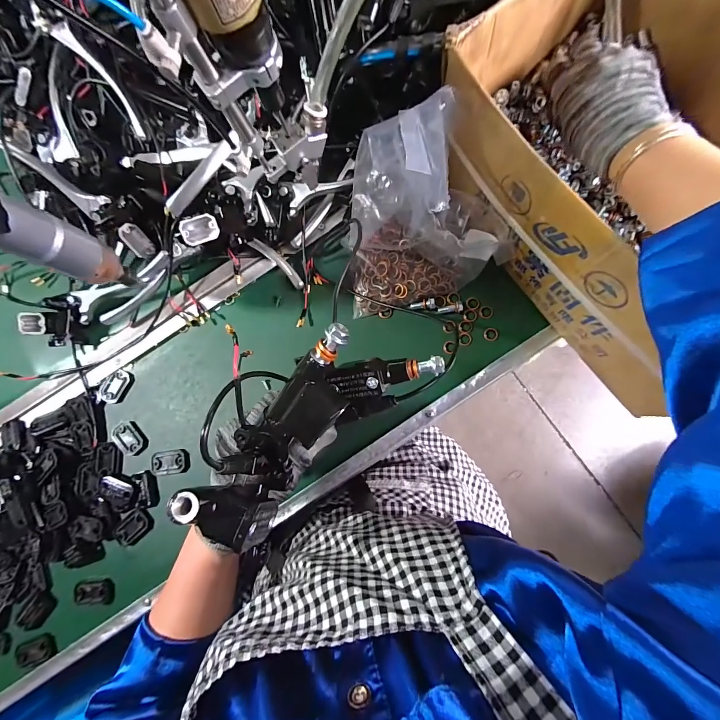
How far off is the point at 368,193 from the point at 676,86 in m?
0.326

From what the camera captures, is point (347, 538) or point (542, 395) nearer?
point (347, 538)

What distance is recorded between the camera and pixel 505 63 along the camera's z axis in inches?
13.72

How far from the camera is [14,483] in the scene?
0.415 m

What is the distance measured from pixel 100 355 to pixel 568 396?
3.723 ft

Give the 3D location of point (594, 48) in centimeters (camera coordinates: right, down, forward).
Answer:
(21.1, -28.0, 31.5)

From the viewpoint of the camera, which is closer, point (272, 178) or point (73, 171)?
point (272, 178)

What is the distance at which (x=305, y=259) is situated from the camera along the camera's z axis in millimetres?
428

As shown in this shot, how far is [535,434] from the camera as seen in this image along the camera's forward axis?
1.104 m

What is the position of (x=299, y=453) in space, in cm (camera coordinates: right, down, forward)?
(-5.0, 7.8, 29.2)

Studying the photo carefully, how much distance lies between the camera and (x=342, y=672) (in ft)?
0.681

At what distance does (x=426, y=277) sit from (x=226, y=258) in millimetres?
254

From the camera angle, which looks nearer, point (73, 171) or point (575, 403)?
point (73, 171)

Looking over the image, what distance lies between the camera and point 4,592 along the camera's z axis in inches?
16.17

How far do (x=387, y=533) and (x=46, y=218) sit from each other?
35.6 cm

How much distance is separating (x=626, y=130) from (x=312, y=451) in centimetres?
38.6

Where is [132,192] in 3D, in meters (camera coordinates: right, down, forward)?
(-0.261, -0.193, 0.402)

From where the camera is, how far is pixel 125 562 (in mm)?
410

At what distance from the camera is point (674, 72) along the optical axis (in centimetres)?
34.9

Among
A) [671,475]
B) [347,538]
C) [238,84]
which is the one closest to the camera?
[671,475]

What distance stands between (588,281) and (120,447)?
0.533m

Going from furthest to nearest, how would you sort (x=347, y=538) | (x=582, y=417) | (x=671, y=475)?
(x=582, y=417) → (x=347, y=538) → (x=671, y=475)

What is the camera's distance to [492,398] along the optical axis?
1.127 m
